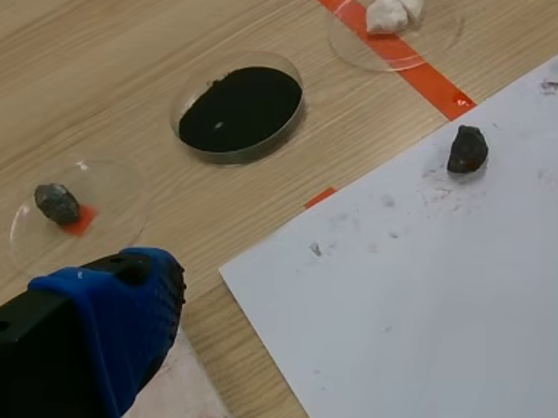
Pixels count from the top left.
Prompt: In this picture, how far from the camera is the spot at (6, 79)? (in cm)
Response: Maybe 47.5 centimeters.

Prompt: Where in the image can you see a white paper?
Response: (507, 279)

